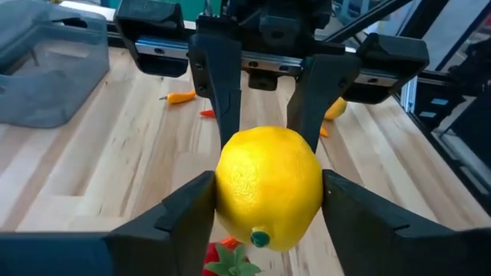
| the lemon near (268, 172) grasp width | 4 cm |
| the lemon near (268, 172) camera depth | 9 cm |
